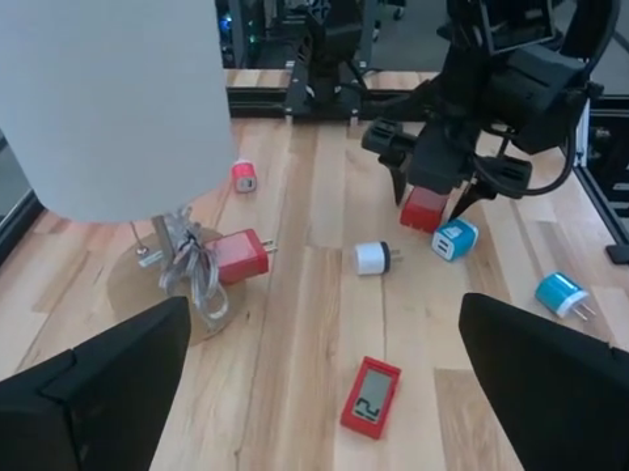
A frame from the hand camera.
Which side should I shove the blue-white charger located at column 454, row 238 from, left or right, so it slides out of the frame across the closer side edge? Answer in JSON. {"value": "left"}
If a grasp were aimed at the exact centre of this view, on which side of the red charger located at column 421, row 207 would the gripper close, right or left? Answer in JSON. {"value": "left"}
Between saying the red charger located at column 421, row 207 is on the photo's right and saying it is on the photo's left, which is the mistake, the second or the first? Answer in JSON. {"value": "the second"}
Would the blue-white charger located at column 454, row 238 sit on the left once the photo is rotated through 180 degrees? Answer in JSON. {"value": "yes"}
